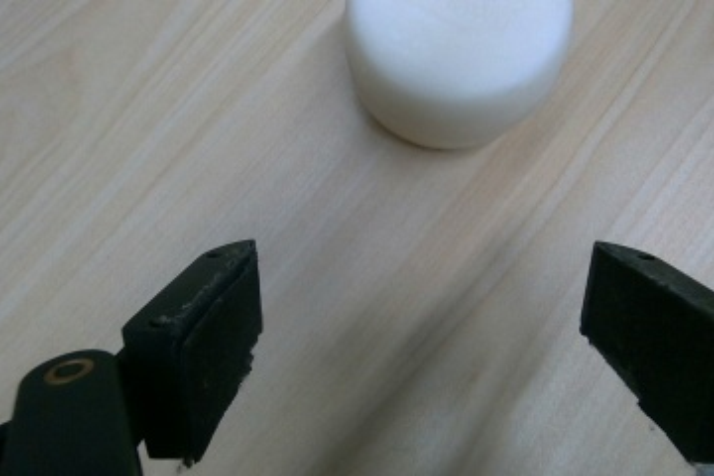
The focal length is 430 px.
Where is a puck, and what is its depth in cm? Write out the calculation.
Pixel: (457, 66)
Edges: (352, 74), (558, 74)
Apparent size = 558 - 352 = 206 px
True size ≈ 5.7 cm
Distance = focal length × true size / apparent size = 430 × 5.7 / 206 = 11.9 cm
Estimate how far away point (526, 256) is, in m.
0.137
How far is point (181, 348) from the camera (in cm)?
6.4
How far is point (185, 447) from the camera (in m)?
0.066
